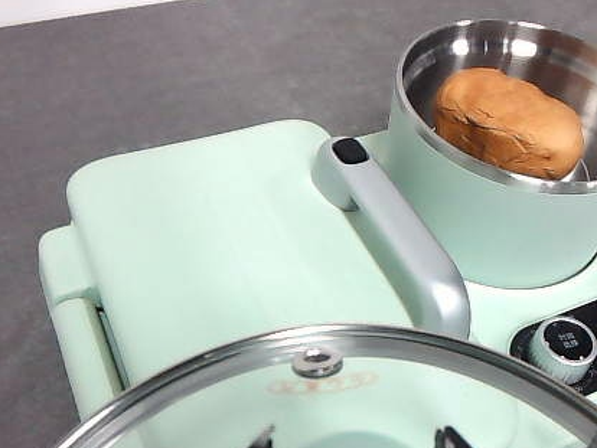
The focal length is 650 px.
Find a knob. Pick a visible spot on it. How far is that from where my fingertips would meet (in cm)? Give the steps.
Where the fingertips would meet: pixel (355, 429), depth ≈ 13.3 cm
Knob: pixel (564, 346), depth ≈ 35.4 cm
Forward = object depth - fingertip depth = 35.4 - 13.3 = 22.1 cm
Right of the fingertips ≈ 11.3 cm
Down from the fingertips ≈ -0.1 cm
Total distance = √(forward² + right² + down²) = √(22.1² + 11.3² + (-0.1)²) = 24.8 cm
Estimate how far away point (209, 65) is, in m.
0.611
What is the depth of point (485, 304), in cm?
38.8
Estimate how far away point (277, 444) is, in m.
0.178
